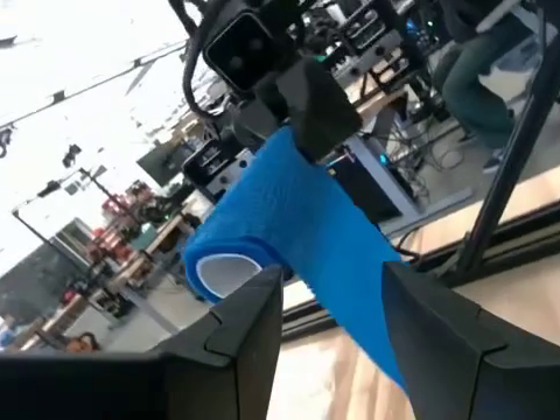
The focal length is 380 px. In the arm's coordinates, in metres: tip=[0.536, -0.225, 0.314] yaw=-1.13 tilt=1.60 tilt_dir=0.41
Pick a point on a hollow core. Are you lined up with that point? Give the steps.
Hollow core: at (225, 271)
Where the gripper would land if it went straight down: below the image
Error right in the image ≈ -0.035 m
Error up in the image ≈ 0.023 m
Image right, in the arm's axes = (cos(yaw), sin(yaw)) = (cos(-1.13), sin(-1.13)) = (0.427, -0.904)
Image up, in the arm's axes = (-sin(yaw), cos(yaw)) = (0.904, 0.427)
Move = error right × image right + error up × image up = -0.035 × (0.427, -0.904) + 0.023 × (0.904, 0.427) = (0.006, 0.041) m
Goal = tip + move = (0.536, -0.225) + (0.006, 0.041) = (0.542, -0.184) m
Length of the move = √(0.006² + 0.041²) = 0.041 m
Lined up (within 0.02 m)? 0.041 ≥ 0.02, so no
